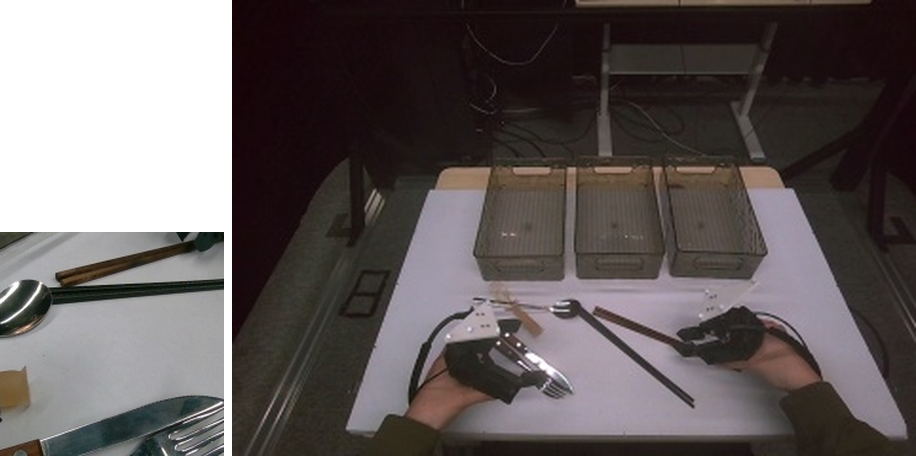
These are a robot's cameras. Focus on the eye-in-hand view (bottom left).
[INFO] the knife near column 115, row 430 distance to camera: 14 cm
[INFO] the spoon near column 19, row 306 vs point column 57, row 409 nearer: Point column 57, row 409
[INFO] depth to point column 63, row 333: 18 cm
[INFO] point column 166, row 372 depth: 17 cm
